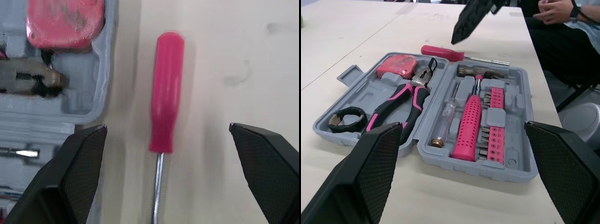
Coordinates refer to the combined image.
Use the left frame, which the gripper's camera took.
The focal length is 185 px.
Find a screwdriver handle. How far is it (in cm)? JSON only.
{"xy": [166, 112], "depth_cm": 12.8}
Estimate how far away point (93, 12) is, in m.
0.127
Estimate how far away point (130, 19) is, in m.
0.146
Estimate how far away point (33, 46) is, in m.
0.138
